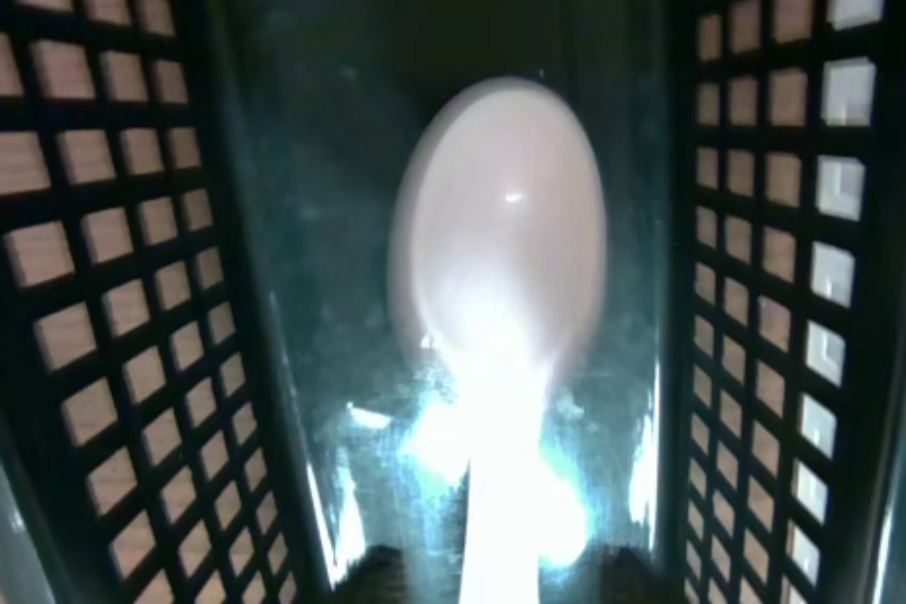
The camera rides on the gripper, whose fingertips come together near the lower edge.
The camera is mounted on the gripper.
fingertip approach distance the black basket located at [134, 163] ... 42 mm
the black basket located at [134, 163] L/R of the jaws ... left
